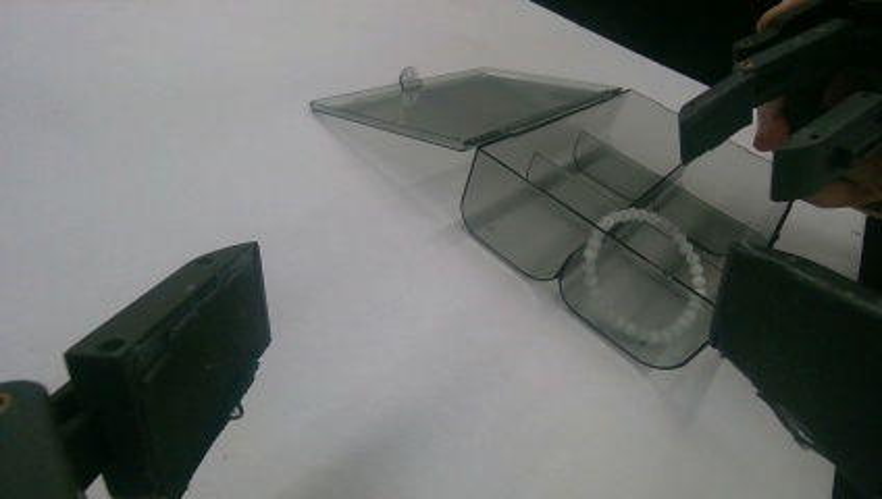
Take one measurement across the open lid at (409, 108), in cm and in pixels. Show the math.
Physical size ≈ 15.8 cm
Opposite edges: (310, 106), (572, 112)
Size in the image = √((572 − 310)² + (112 − 106)²) = 262 px
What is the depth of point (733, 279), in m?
0.076
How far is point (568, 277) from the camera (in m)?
0.200
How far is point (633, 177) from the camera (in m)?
0.317
